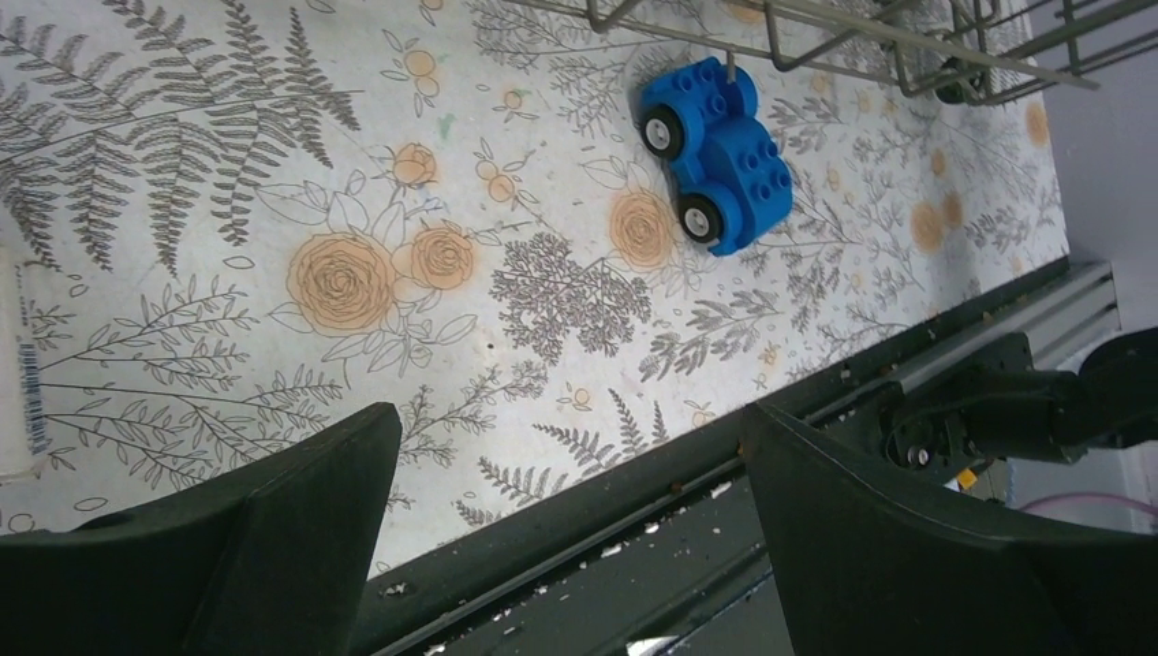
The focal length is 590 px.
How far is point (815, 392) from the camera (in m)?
0.367
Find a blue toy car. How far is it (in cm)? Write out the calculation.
Position in the image: (701, 130)
Endpoints: (681, 69), (750, 240)
Size in the image = sqrt((750 - 681)^2 + (240 - 69)^2) = 184 px
Physical size: about 9.2 cm
Depth = focal length * physical size / size in the image = 590 * 9.2 / 184 = 29.5 cm
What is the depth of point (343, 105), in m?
0.229
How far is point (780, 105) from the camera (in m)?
0.357
